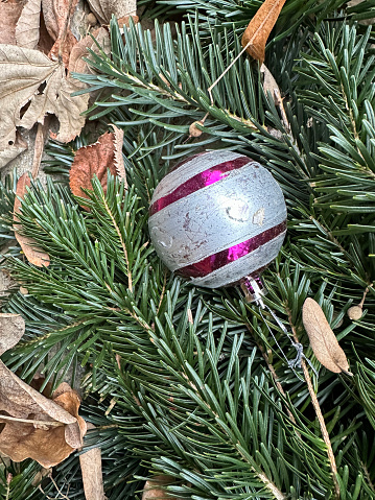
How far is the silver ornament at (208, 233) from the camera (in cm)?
17.4
